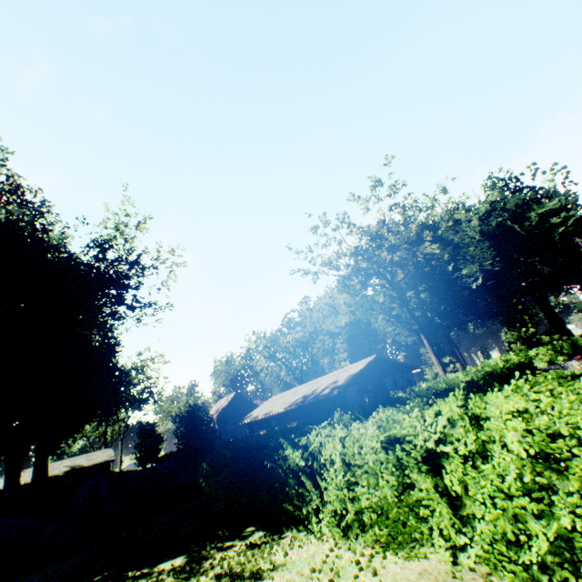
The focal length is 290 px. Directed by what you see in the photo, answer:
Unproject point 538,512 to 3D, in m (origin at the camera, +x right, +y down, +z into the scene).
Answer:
(3.33, 2.97, 3.91)

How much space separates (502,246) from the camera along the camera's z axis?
56500mm

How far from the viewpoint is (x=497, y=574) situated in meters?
4.22

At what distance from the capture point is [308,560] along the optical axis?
6.23 meters

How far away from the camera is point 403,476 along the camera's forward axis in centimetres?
568

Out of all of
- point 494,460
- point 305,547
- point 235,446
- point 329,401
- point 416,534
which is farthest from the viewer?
point 329,401

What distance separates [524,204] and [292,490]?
65701 mm

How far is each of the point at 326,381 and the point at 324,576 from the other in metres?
24.8

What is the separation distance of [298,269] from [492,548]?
3691 centimetres

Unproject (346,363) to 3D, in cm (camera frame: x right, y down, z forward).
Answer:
(1491, 1927, 7756)

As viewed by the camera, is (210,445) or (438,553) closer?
(438,553)

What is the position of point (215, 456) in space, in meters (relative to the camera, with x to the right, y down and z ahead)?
(-2.82, 6.13, 10.80)

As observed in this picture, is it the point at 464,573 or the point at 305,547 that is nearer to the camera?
the point at 464,573

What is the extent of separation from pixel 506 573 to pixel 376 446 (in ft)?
7.92

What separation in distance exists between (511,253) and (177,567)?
64327 millimetres

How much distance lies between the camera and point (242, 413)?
2504 inches

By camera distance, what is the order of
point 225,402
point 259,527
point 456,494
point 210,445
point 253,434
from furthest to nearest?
point 225,402, point 253,434, point 210,445, point 259,527, point 456,494

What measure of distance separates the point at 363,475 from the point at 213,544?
5468mm

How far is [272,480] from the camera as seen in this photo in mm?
9398

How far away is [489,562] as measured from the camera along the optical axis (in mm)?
4473

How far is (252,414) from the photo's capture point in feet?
127

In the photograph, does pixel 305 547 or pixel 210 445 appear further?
pixel 210 445

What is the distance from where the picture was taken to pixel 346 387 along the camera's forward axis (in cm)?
2508
